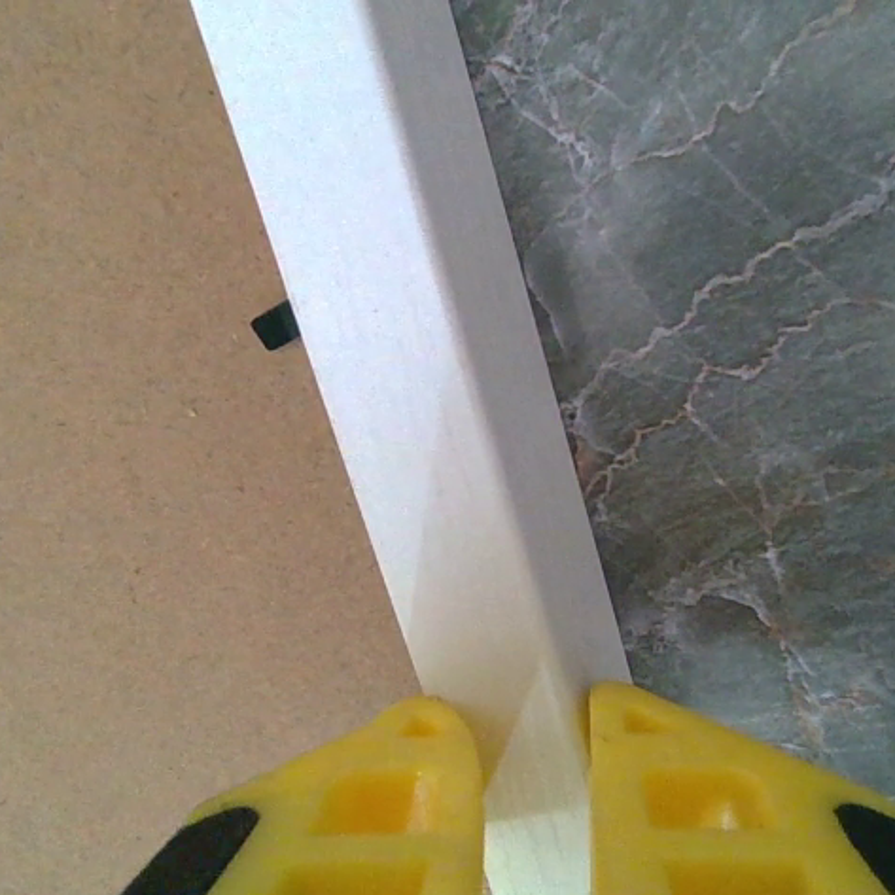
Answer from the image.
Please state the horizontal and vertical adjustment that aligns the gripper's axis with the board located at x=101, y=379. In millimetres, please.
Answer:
Left: 74 mm, up: 29 mm.
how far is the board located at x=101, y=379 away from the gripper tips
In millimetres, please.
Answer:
92 mm.
